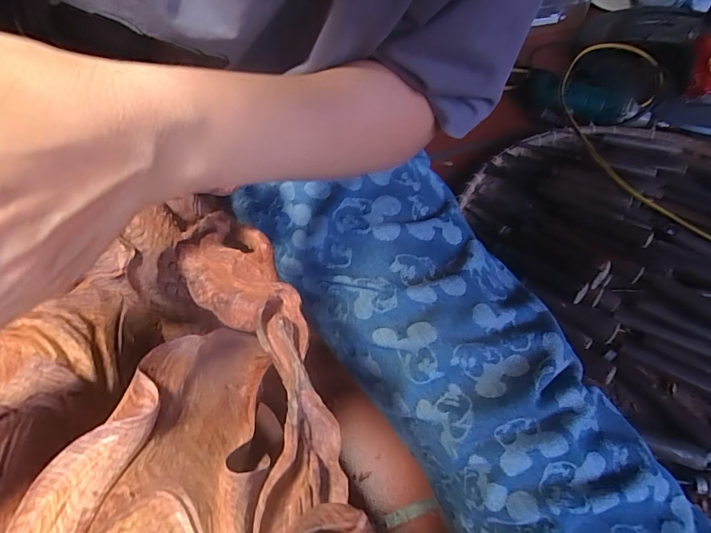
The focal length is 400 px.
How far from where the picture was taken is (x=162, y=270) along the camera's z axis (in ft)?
0.766

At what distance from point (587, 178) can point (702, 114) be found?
0.243 m

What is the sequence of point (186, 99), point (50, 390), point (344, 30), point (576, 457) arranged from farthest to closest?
point (576, 457) > point (344, 30) > point (50, 390) > point (186, 99)

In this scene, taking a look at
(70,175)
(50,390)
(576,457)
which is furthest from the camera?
(576,457)

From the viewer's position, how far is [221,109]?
0.175 m

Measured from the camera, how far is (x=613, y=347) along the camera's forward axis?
1.289 ft

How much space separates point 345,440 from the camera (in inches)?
15.01

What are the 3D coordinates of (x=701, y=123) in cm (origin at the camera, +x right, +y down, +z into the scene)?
(51.1, -21.1, 55.2)

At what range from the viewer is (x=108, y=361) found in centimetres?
22.7

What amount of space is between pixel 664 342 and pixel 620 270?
0.274 ft

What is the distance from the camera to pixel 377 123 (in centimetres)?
25.5

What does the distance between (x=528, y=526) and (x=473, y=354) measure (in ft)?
0.385

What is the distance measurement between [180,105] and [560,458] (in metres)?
0.285

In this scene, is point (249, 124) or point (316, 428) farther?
point (249, 124)

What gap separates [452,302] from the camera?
280 mm

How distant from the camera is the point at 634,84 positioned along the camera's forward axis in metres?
0.574

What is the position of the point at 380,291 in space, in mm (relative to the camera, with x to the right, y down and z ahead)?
(20, 19, 301)

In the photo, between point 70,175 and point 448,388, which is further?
point 448,388

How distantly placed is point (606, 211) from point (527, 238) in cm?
9.7

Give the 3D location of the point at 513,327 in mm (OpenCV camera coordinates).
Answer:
(112, 43, 275)

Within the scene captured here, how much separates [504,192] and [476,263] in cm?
26.7

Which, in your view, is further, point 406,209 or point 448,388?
point 406,209

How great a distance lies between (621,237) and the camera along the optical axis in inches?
17.09
